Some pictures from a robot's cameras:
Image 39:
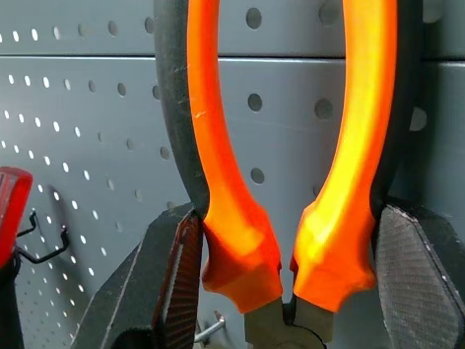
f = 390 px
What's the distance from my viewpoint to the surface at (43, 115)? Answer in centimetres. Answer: roughly 22.6 centimetres
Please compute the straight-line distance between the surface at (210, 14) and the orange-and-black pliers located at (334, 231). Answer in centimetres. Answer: roughly 5.0 centimetres
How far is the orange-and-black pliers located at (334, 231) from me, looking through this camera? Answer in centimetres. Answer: roughly 8.2 centimetres
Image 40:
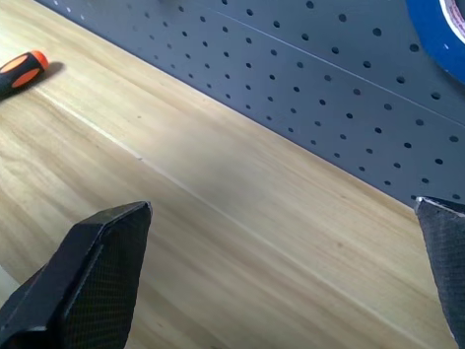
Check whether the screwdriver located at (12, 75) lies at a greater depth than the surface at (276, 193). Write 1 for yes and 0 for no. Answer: 1
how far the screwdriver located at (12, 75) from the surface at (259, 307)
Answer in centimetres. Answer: roughly 34.4 centimetres
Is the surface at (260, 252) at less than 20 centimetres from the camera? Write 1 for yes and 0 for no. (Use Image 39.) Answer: 1
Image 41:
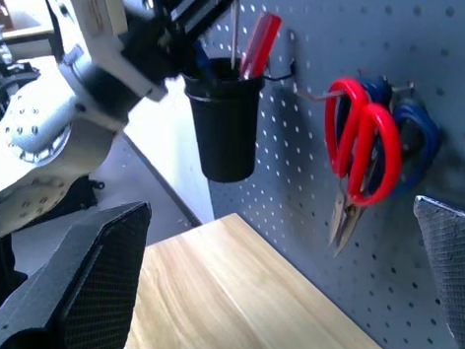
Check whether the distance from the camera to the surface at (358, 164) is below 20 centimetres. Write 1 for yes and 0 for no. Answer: 0
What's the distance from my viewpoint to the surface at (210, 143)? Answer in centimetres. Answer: roughly 39.1 centimetres
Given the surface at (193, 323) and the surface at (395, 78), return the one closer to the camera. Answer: the surface at (395, 78)
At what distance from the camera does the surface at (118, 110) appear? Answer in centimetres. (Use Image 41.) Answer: roughly 26.2 centimetres
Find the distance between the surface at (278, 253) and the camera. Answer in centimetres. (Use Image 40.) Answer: roughly 29.8 centimetres
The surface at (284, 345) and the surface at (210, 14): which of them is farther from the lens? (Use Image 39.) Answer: the surface at (284, 345)
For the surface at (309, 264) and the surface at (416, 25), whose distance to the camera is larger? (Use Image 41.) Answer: the surface at (309, 264)
